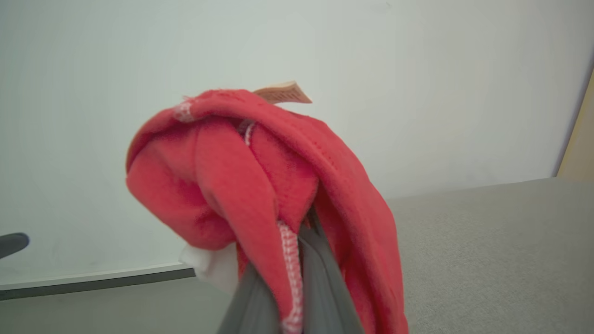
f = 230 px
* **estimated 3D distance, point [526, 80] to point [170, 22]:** 1142mm
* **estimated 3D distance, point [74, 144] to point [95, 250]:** 339mm
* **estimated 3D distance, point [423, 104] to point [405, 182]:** 268mm
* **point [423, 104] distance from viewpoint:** 725mm
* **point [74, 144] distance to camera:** 589mm
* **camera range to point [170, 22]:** 538mm
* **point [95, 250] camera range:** 699mm
